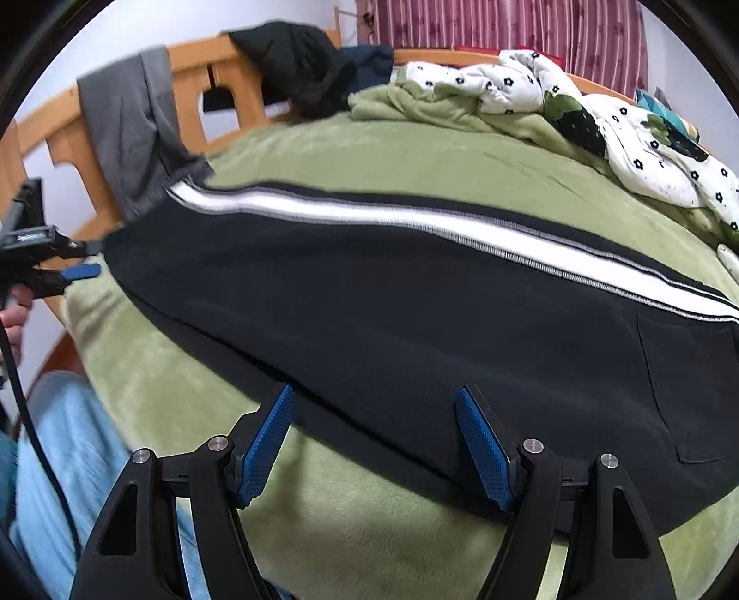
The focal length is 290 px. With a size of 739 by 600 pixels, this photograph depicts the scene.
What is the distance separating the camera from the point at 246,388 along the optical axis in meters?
0.166

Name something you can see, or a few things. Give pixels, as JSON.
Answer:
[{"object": "white flowered quilt", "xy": [647, 138]}, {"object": "pink curtain", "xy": [508, 27]}, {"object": "patch pocket", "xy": [688, 387]}, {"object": "grey garment", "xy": [134, 134]}]

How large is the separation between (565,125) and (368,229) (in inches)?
24.66

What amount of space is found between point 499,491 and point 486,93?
787 mm

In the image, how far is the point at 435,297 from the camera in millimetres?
204

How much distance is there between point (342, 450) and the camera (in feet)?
0.460

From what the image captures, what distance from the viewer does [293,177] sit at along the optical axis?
0.415 metres

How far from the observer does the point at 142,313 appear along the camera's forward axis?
22.2cm

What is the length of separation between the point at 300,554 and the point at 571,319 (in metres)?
0.234

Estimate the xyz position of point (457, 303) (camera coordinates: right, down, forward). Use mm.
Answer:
(60, -8, 199)

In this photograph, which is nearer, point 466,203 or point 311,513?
point 311,513

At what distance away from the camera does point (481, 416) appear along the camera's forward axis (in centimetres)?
9.5

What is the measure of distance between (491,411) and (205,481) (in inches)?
3.79

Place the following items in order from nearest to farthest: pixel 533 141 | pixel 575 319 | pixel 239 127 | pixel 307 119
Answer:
pixel 575 319 < pixel 533 141 < pixel 239 127 < pixel 307 119

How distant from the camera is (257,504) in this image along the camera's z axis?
0.121 m

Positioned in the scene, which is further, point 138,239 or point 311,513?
point 138,239

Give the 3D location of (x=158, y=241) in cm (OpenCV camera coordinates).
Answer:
(-30.2, -10.3, 30.4)

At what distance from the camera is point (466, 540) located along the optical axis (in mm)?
104
